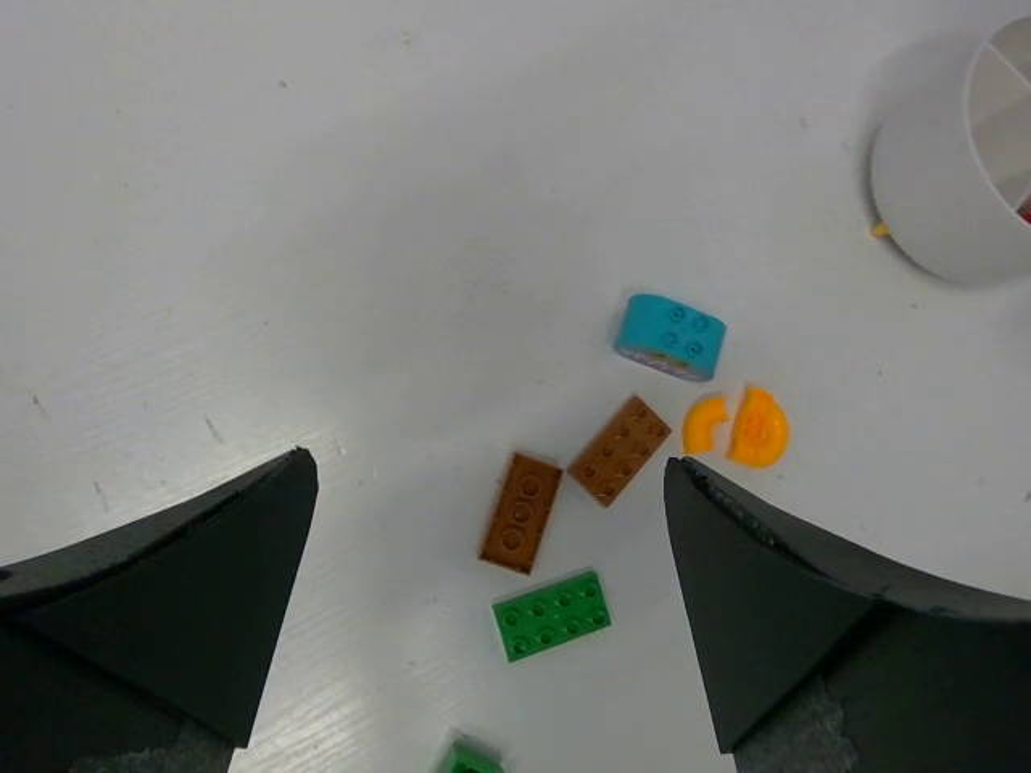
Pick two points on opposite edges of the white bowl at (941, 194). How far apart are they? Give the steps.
Real size ≈ 14.2 cm
Edge pixels: (949, 55), (949, 282)
Size in the image = 282 - 55 = 227 px
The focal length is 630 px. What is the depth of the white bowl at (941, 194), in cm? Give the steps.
Distance = focal length * real size / size in the image = 630 * 14.2 / 227 = 39.4 cm
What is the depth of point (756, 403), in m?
0.402
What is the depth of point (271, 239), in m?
0.363
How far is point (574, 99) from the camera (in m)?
0.410
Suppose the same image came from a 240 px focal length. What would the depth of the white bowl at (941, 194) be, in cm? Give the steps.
Distance = focal length * real size / size in the image = 240 * 14.2 / 227 = 15.0 cm
